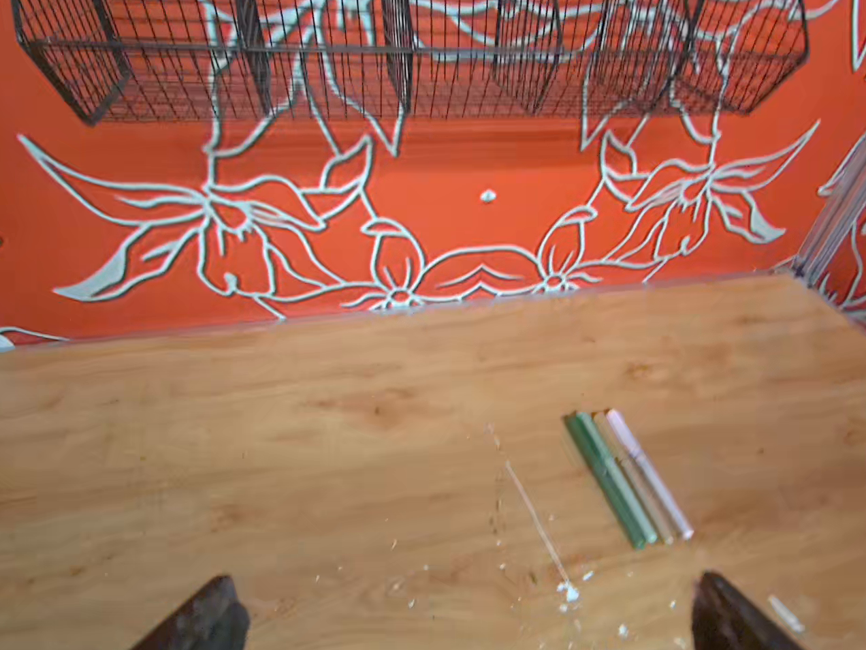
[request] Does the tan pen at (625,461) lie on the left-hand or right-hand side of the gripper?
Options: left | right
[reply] right
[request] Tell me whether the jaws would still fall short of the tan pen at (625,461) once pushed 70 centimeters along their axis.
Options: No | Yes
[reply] No
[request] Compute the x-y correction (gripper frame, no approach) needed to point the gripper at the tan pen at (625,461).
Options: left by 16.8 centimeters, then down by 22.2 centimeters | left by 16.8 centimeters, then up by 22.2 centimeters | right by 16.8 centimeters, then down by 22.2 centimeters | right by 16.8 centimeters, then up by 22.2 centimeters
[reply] right by 16.8 centimeters, then down by 22.2 centimeters
